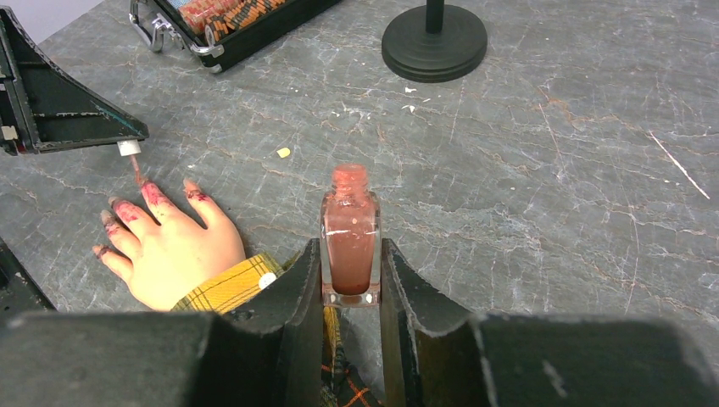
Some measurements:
Question: What's the depth of the spot at pixel (132, 210) in this frame?
Answer: approx. 30.8 centimeters

Question: Is the spot at pixel (686, 69) nearer than 19 centimeters to the camera or not? Yes or no?
Answer: no

Question: Depth to the spot at pixel (149, 140), please.
Answer: approx. 38.3 centimeters

Question: Report the depth value at the spot at pixel (420, 314).
Answer: approx. 7.7 centimeters

Question: What depth would a depth sensor at the camera report for the spot at pixel (110, 42)?
Answer: approx. 48.5 centimeters

